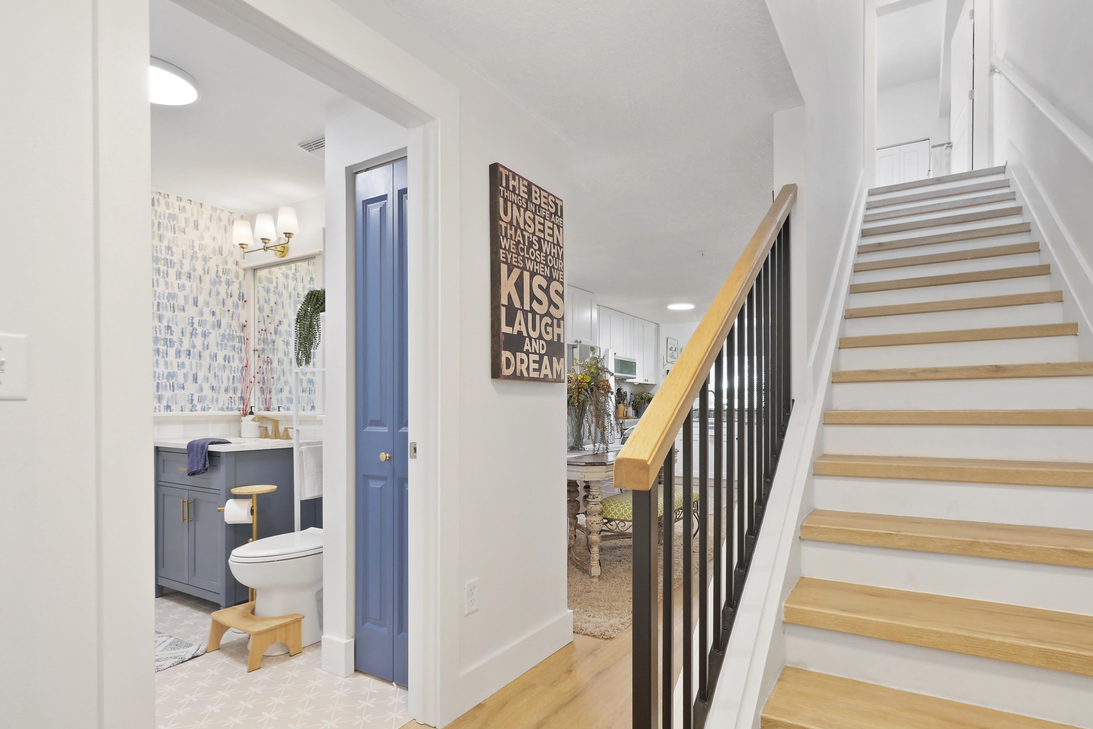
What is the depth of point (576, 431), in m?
4.195
